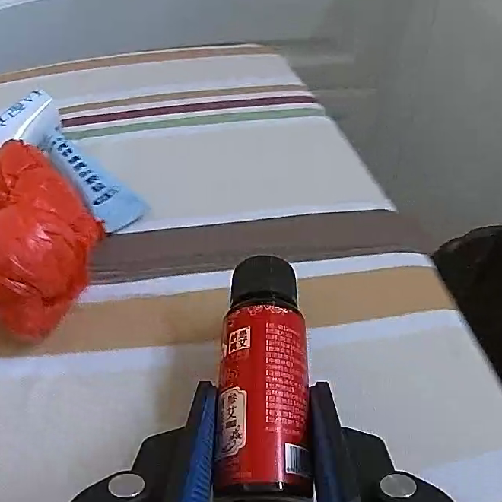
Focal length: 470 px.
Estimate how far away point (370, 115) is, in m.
0.83
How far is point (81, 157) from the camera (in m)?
0.21
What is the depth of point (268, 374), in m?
0.11
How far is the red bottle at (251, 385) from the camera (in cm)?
11.2
